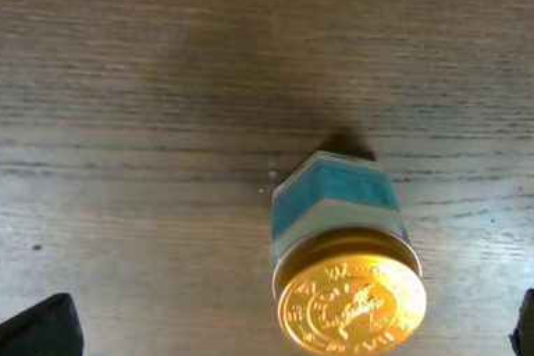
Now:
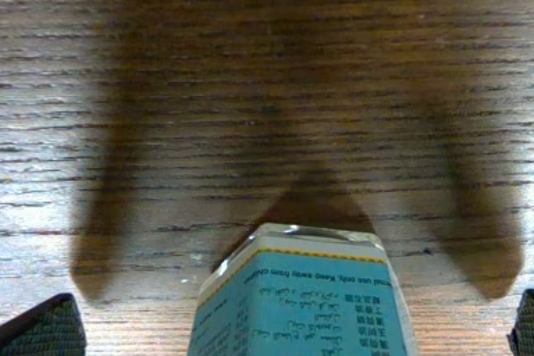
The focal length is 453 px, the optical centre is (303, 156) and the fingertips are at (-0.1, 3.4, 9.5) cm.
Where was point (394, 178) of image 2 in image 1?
[392, 129]
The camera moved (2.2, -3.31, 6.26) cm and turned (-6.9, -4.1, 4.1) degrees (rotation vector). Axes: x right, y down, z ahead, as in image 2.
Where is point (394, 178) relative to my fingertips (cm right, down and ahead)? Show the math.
In image 1: (392, 129)
Lens distortion: small
Without the rotation = (392, 129) rotated by (6.9, 4.1, -4.1) degrees = (424, 65)
Parallax in y = 65 - 178 = -113 px
Pixels from centre = 65 - 156 = -91 px
Depth = (focal length * move down - pixels from centre * move ahead) / parallax = (453 * (-3.31) - (-91) * 6.26) / (-113) = (-1499.43 - (-569.66)) / (-113) = -929.77 / (-113) = 8.2 cm
Right of the camera = (x - centre x) * depth / focal length = (394 - 303) * 8.2 / 453 = 1.6 cm
Down from the camera = (y - centre y) * depth / focal length = (178 - 156) * 8.2 / 453 = 0.4 cm
Offset = (right, down, depth) - fingertips = (1.6, 0.4, 8.2) - (-0.1, 3.4, 9.5) = (1.7, -3.0, -1.3) cm
Between the fingers? no
